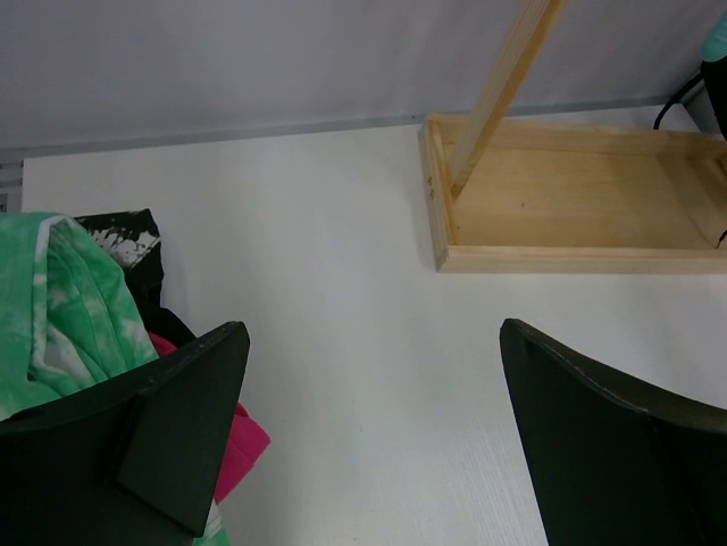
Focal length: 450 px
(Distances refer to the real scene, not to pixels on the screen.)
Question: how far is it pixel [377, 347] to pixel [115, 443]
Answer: About 0.472m

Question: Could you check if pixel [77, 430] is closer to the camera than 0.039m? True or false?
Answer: False

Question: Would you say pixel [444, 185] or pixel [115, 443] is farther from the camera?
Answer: Pixel [444, 185]

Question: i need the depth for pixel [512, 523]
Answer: About 0.479m

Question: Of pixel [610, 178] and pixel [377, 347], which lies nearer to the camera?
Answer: Pixel [377, 347]

